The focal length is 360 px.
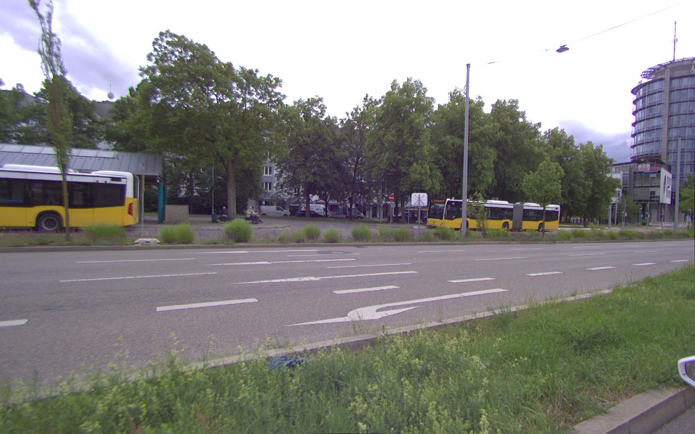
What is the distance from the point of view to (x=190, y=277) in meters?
7.19

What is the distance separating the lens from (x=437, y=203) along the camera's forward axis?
1342 inches

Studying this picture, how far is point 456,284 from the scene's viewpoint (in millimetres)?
7246

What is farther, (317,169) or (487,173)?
(317,169)

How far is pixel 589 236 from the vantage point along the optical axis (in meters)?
28.7

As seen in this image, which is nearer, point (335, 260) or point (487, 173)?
point (335, 260)

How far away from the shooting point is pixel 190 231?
1452 centimetres

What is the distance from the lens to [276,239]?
15.7m

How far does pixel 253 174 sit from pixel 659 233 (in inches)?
1833

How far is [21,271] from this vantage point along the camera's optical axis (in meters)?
7.26

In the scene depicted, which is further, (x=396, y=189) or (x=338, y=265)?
(x=396, y=189)

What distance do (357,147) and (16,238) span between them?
36.1 meters

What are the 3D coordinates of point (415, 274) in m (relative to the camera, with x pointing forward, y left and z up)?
(8.49, -1.55, -1.26)

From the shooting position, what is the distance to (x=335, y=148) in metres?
44.2

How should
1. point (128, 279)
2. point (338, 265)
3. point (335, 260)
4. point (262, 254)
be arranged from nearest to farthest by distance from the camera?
point (128, 279) → point (338, 265) → point (335, 260) → point (262, 254)

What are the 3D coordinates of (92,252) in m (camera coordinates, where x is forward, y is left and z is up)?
(10.61, 7.66, -0.96)

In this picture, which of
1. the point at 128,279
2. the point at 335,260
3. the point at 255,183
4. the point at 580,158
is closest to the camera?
the point at 128,279

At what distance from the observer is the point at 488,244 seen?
62.3ft

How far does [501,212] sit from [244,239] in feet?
100

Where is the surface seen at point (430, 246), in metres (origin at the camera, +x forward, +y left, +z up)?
(16.65, -3.77, -1.20)

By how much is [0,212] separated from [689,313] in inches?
930

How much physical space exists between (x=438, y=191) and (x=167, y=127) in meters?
27.2

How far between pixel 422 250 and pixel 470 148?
27.1m
